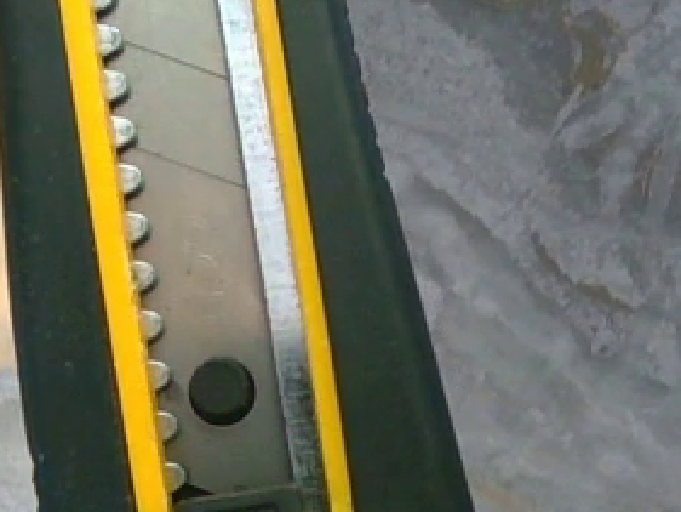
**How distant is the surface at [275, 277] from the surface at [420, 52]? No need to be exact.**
About 26 cm, straight-line.

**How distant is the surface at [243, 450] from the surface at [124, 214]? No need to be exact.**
About 2 cm, straight-line.

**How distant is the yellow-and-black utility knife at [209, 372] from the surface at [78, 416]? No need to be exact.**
About 1 cm, straight-line.

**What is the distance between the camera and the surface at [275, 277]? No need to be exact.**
Maybe 8 cm.

